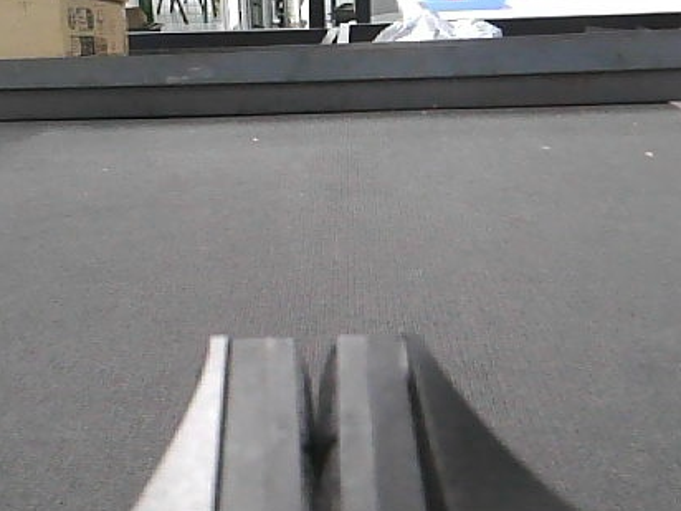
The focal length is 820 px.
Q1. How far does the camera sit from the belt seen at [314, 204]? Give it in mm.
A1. ~683 mm

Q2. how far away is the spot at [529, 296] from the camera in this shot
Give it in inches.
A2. ~20.4 in

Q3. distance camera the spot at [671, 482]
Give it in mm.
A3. ~359 mm

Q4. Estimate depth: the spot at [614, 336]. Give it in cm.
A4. ~47.0 cm

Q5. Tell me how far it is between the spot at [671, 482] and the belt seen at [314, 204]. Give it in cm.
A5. ~38.4 cm

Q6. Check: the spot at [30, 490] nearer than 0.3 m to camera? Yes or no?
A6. no

